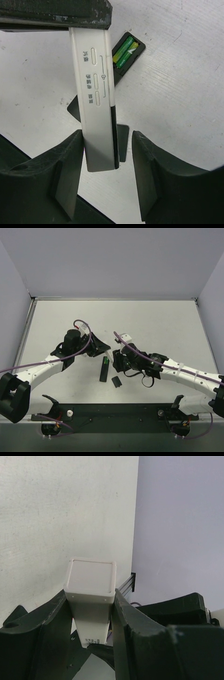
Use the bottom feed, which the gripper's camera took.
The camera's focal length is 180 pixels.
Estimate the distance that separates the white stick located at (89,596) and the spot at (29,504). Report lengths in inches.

8.6

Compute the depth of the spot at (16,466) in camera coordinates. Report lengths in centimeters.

23.0

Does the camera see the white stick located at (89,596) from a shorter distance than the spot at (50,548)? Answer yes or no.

yes

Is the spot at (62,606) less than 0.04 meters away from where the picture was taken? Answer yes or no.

no

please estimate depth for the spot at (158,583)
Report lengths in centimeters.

80.0

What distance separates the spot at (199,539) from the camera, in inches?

26.9

